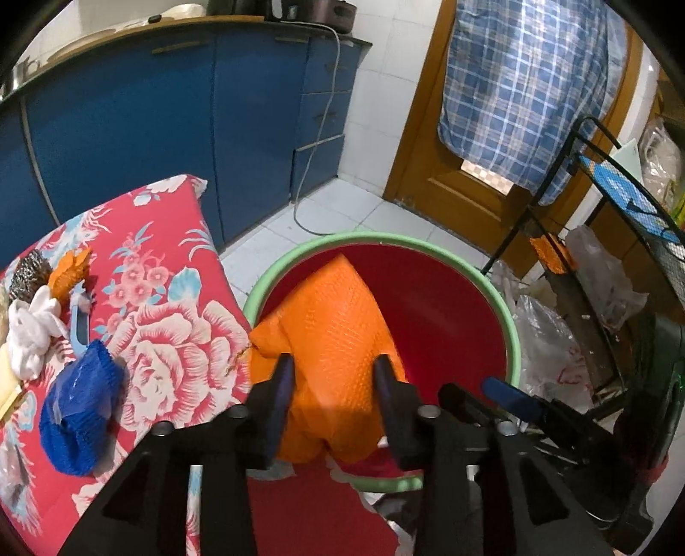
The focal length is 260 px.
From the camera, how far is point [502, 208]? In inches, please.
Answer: Approximately 39.8 inches
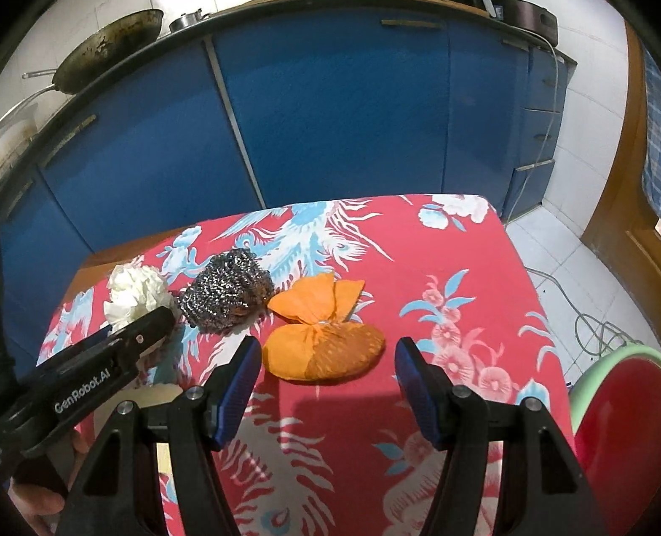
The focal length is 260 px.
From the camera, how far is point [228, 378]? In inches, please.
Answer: Approximately 3.3 inches
